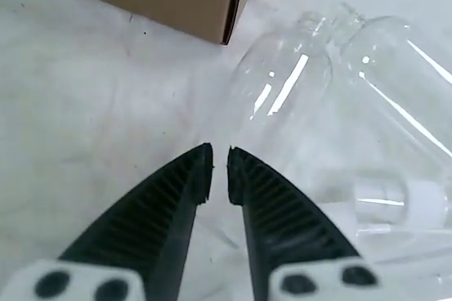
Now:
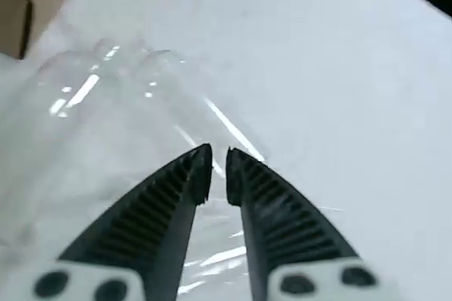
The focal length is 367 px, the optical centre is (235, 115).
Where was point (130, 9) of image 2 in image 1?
out of view
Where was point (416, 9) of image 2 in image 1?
out of view
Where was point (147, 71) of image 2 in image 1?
[357, 45]
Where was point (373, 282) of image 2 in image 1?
on the gripper
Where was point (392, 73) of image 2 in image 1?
out of view
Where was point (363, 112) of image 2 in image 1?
out of view
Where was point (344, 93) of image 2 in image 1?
out of view
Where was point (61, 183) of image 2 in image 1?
hidden
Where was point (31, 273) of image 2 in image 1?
on the gripper
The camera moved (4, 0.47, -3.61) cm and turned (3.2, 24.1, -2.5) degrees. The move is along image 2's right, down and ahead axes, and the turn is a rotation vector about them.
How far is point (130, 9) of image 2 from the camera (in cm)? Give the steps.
In image 1: out of view, so can't triangulate
Depth ~ 27.1 cm
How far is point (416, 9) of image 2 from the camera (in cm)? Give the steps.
In image 1: out of view, so can't triangulate
Depth ~ 56.0 cm
